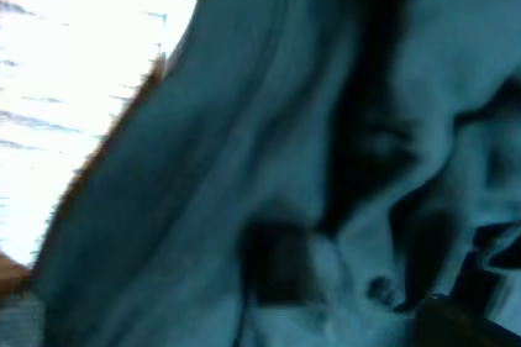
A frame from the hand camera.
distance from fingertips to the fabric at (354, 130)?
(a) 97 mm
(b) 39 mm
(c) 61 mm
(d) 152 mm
(c) 61 mm
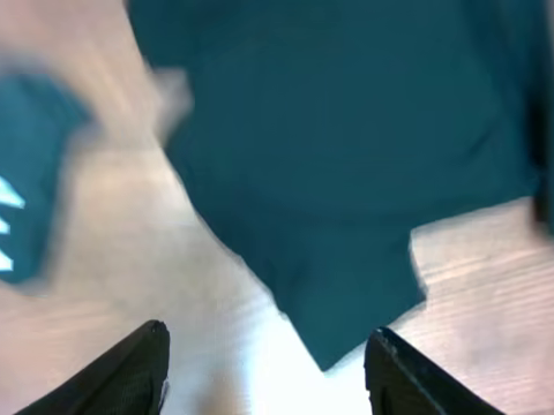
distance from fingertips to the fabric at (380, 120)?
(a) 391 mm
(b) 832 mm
(a) 391 mm
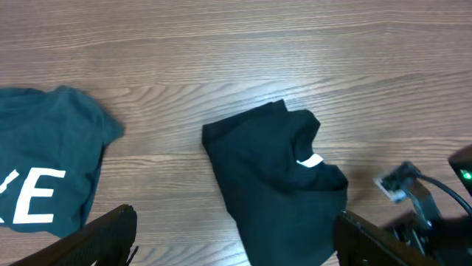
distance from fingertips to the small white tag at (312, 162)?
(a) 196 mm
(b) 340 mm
(b) 340 mm
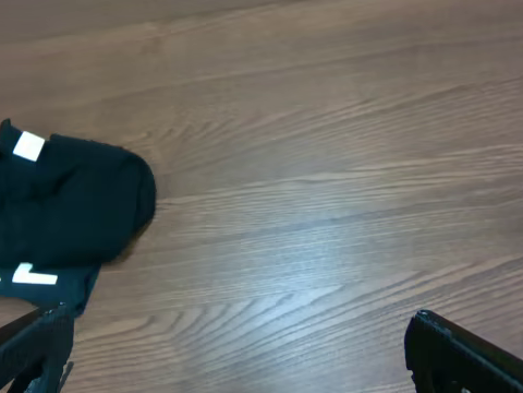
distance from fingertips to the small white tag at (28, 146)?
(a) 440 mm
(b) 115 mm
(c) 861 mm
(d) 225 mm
(a) 440 mm
